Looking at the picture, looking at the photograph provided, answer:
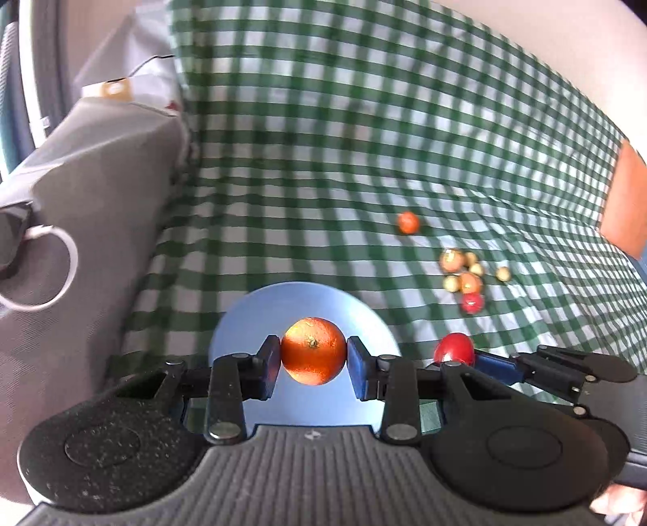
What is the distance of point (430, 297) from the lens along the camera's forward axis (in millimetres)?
408

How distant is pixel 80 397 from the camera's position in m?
0.153

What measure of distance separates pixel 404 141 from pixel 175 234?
1.604 feet

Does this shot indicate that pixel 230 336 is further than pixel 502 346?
No

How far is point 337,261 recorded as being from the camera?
0.422 meters

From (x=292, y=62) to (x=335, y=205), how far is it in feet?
0.936

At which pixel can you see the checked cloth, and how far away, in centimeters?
[324,142], 56.4 centimeters

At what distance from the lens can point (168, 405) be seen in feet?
0.216

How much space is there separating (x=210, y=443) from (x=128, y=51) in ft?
2.198

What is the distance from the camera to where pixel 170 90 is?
1.304 feet

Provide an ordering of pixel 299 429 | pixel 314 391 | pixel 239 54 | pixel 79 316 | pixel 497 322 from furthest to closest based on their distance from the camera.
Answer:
1. pixel 239 54
2. pixel 497 322
3. pixel 314 391
4. pixel 79 316
5. pixel 299 429

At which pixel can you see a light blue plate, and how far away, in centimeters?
(263, 312), 32.2 centimeters

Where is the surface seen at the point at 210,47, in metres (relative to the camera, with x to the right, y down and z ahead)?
(-0.194, -0.409, 0.417)

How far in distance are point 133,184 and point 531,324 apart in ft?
1.975

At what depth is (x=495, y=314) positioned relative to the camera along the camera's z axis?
409mm

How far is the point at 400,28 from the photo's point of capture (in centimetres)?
43.6

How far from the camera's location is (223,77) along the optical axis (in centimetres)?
45.4

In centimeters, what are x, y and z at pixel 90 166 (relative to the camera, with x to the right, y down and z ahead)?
(-22.6, -10.4, 22.7)

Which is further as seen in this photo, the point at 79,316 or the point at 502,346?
the point at 502,346
